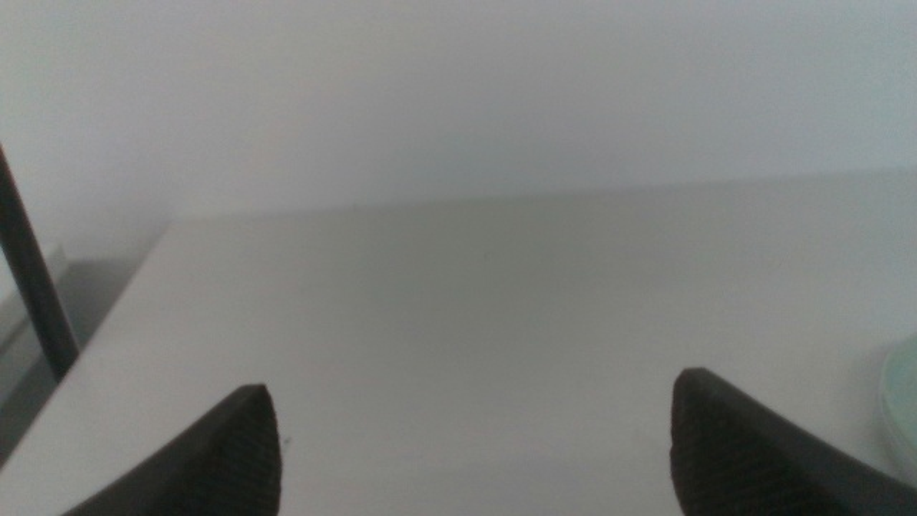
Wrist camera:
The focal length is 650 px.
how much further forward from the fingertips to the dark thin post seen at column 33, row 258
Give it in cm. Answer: 28.2
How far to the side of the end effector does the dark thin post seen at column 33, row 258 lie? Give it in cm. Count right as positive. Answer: -26.9
